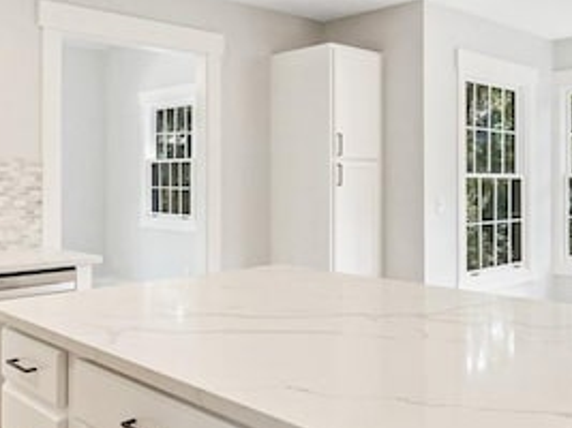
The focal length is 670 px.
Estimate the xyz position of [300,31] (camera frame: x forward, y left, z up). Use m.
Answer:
(4.78, -0.12, 1.33)

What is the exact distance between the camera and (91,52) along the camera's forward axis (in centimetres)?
687

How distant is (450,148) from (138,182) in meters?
3.29

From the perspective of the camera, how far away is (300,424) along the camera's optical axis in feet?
3.25

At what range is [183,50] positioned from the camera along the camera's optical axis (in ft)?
13.7

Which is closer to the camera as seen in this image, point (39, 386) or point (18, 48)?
point (39, 386)

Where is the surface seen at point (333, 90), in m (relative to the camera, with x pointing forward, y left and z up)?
(4.17, -0.31, 0.78)

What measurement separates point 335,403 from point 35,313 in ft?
3.46

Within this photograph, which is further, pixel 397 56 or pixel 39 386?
pixel 397 56

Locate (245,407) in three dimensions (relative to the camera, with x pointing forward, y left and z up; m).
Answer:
(1.08, 0.06, -0.30)

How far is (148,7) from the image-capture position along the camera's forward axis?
158 inches

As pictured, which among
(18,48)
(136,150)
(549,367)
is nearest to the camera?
(549,367)

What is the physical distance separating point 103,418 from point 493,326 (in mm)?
886

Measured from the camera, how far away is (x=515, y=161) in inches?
202

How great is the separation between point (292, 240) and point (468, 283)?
4.27ft

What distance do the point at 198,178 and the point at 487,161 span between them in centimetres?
212

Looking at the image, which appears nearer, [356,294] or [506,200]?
[356,294]

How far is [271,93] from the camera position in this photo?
459cm

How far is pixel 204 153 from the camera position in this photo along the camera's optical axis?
4.31 meters

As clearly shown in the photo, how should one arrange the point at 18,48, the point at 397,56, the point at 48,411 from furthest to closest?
the point at 397,56
the point at 18,48
the point at 48,411

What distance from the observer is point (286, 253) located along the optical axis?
178 inches

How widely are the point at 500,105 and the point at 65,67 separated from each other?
4.12 meters

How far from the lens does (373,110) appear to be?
443 cm
